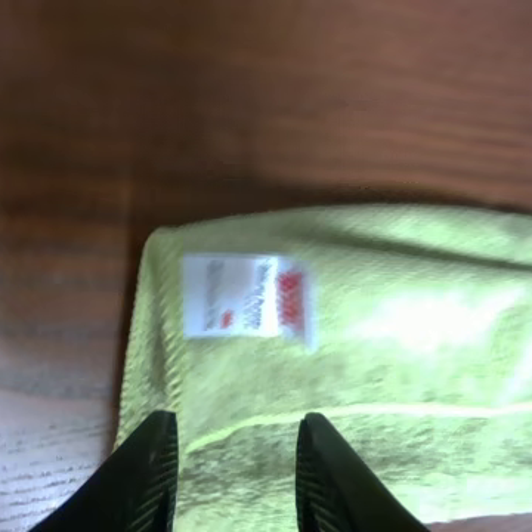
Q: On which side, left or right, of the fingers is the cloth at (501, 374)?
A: Relative to my fingers, the cloth at (501, 374) is on my right.
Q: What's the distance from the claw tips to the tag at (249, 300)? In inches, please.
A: The straight-line distance between the gripper tips and the tag at (249, 300) is 2.3 inches.
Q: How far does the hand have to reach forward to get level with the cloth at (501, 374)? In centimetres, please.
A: Moving straight along its axis, the tool tip reaches the level of the cloth at (501, 374) after 8.6 centimetres.
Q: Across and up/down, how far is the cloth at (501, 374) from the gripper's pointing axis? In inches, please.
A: The alignment correction needed for the cloth at (501, 374) in the tool frame is 4.4 inches to the right and 2.1 inches down.
